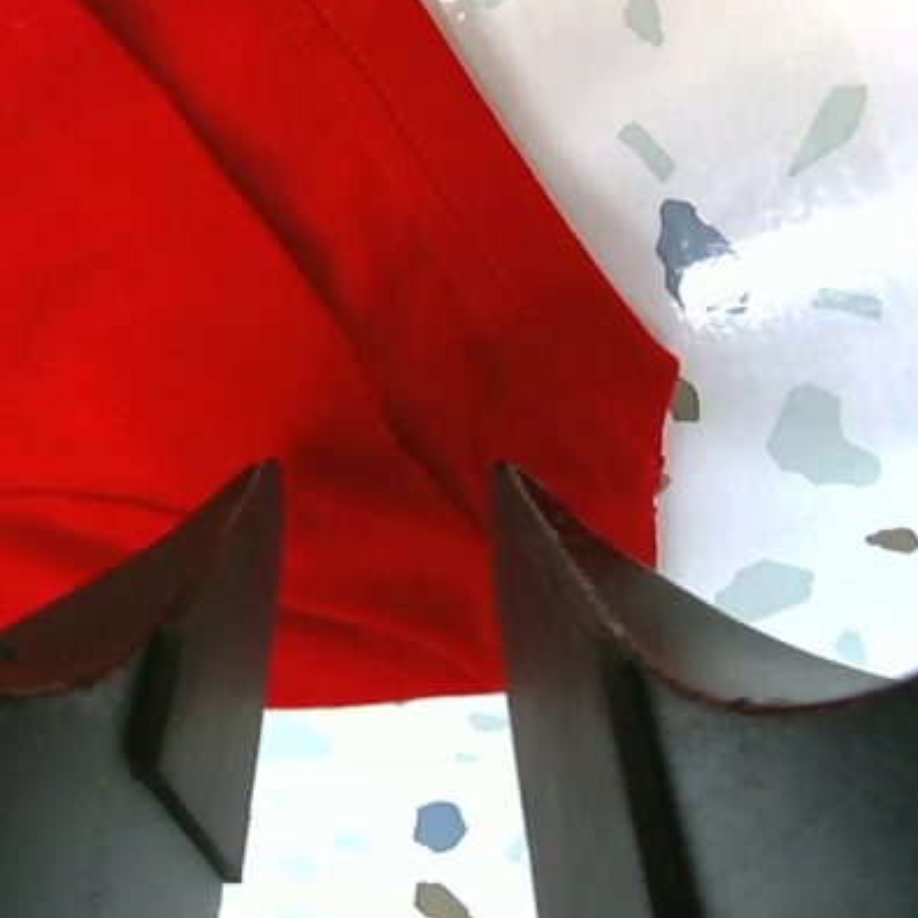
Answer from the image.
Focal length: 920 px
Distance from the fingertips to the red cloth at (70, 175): 7.5 centimeters.
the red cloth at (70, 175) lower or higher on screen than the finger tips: Higher.
